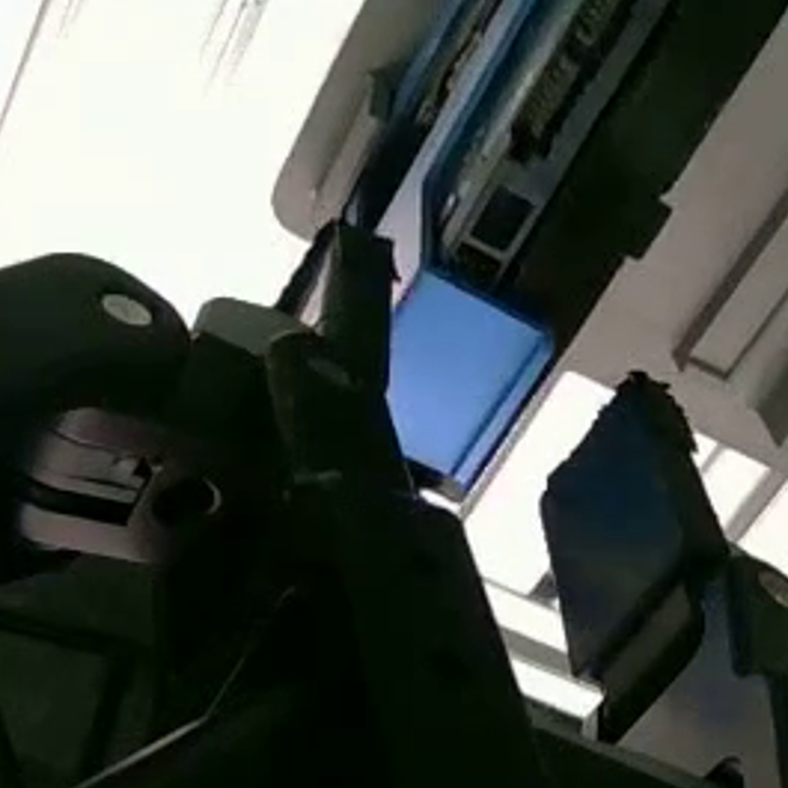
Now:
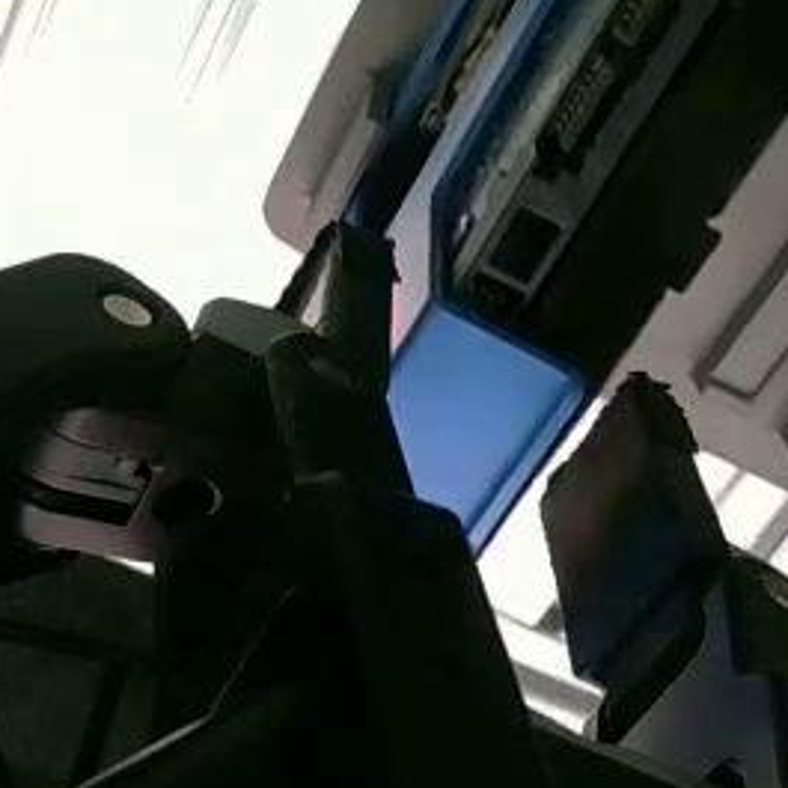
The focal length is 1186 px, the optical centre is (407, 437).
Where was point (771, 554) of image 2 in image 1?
[751, 528]
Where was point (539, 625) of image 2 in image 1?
[531, 595]
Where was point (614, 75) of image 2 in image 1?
[576, 72]
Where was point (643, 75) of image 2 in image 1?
[601, 71]
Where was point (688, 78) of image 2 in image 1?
[640, 74]
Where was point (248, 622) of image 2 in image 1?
on the gripper
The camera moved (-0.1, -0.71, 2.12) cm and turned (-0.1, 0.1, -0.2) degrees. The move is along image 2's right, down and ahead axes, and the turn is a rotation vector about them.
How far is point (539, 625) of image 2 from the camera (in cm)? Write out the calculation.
Match in image 1: (531, 595)
Lens distortion: small
With the camera's turn undone = (531, 595) rotated by (0.1, -0.1, 0.2) degrees = (528, 593)
Disparity in y = 593 - 625 = -32 px
Pixels from centre = 593 - 437 = 156 px
Depth = (focal length · move down - pixels from centre · move ahead) / disparity = (1186 · (-0.71) - 156 · 2.12) / (-32) = (-842.06 - 330.72) / (-32) = -1172.78 / (-32) = 36.6 cm
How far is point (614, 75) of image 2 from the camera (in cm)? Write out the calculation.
Match in image 1: (576, 72)
Lens distortion: small
With the camera's turn undone = (576, 72) rotated by (0.1, -0.1, 0.2) degrees = (575, 70)
Disparity in x = 575 - 614 = -39 px
Pixels from centre = 575 - 407 = 168 px
Depth = (focal length · move right - pixels from centre · move ahead) / disparity = (1186 · (-0.1) - 168 · 2.12) / (-39) = (-118.6 - 356.16) / (-39) = -474.76 / (-39) = 12.2 cm
